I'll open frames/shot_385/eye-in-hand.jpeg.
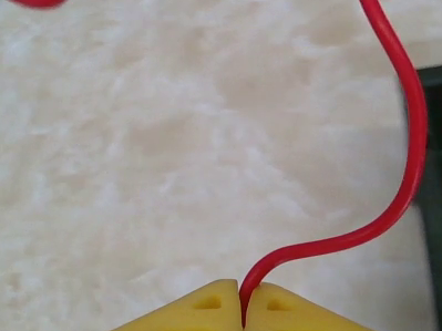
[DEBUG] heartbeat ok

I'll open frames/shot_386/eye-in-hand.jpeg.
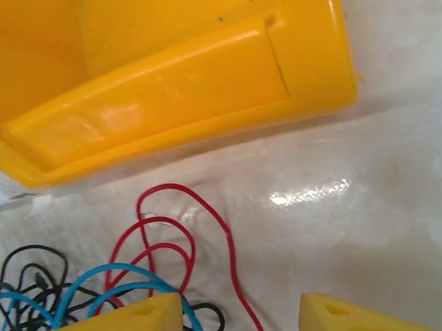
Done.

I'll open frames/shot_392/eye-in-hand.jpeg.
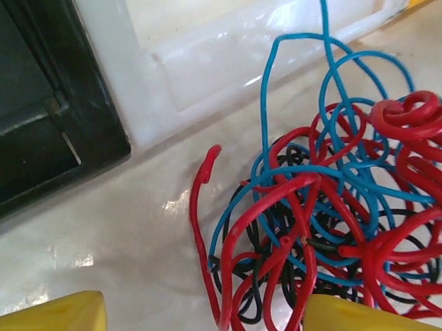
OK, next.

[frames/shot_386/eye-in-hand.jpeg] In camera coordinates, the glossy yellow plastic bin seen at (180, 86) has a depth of 88mm.
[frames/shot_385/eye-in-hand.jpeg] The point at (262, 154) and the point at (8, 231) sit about 210mm from each other.
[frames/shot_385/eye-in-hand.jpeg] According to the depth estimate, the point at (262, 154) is 286mm from the camera.
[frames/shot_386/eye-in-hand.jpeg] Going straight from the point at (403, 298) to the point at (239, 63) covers 84mm.
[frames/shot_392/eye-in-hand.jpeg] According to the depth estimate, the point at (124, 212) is 130mm from the camera.
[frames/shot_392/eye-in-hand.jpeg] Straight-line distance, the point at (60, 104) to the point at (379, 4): 119mm.
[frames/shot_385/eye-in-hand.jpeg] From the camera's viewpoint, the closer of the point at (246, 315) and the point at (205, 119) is the point at (246, 315).
